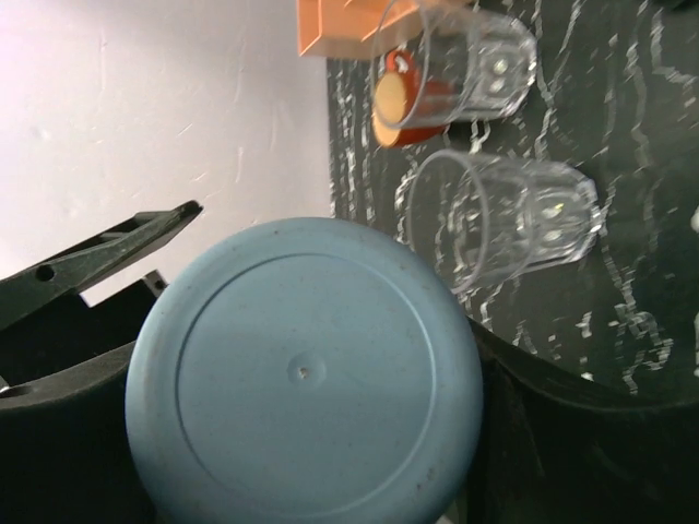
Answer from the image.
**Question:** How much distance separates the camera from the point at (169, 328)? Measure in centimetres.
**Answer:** approx. 8 cm

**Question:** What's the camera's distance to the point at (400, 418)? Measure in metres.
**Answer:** approx. 0.08 m

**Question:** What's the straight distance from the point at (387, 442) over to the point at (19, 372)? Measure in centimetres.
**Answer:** approx. 22 cm

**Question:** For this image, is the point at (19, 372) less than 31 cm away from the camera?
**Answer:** yes

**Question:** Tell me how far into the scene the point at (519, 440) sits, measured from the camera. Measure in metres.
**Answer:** approx. 0.08 m

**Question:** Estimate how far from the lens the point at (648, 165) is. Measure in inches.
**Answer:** approx. 9 in

